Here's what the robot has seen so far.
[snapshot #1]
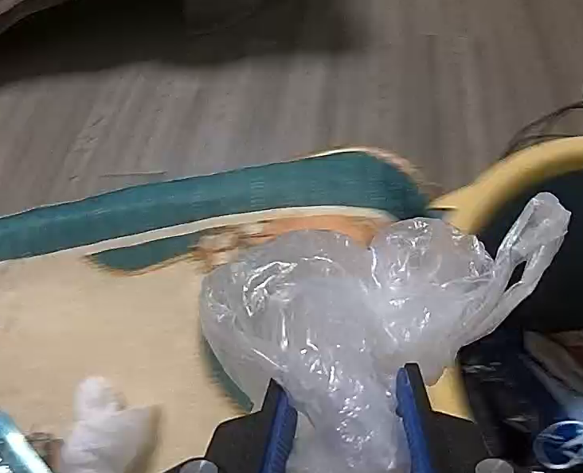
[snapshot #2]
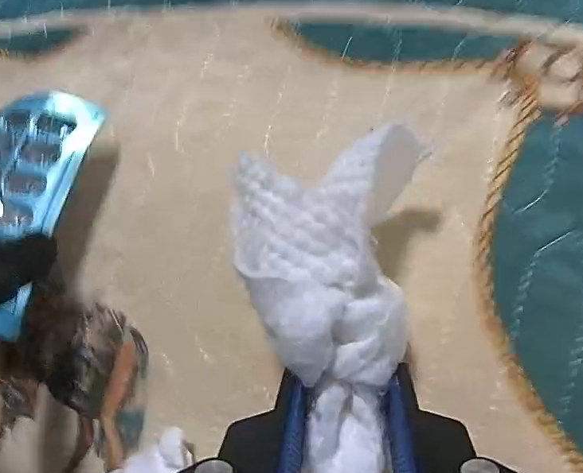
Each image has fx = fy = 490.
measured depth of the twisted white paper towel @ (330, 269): 10.8 cm
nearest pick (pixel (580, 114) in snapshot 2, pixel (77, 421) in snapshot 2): Pixel (580, 114) in snapshot 2
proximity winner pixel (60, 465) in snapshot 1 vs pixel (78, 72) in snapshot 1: Pixel (60, 465) in snapshot 1
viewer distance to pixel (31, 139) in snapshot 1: 82.5 cm
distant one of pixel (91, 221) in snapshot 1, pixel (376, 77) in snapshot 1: Pixel (376, 77) in snapshot 1
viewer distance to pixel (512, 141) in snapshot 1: 61.0 cm
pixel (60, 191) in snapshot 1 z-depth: 72.9 cm
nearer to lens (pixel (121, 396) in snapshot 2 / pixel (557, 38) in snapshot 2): Pixel (557, 38) in snapshot 2
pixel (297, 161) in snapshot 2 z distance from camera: 16.0 cm
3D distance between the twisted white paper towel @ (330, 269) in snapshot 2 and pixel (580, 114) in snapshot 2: 9.2 cm
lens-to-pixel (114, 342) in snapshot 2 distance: 16.2 cm
